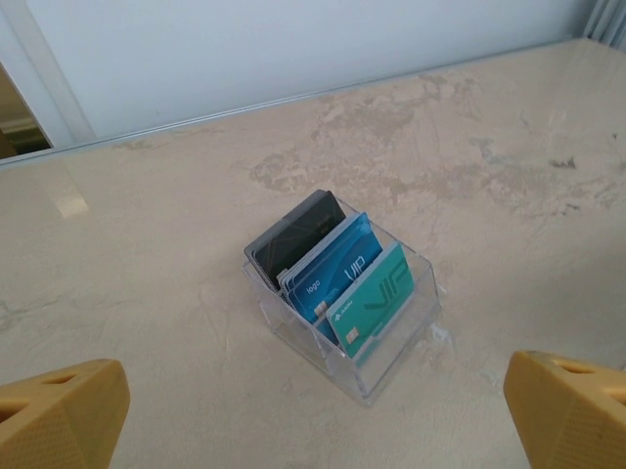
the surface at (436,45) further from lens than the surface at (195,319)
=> yes
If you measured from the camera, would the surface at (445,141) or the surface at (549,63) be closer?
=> the surface at (445,141)
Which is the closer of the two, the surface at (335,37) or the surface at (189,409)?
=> the surface at (189,409)
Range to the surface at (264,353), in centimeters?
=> 29.5 centimetres
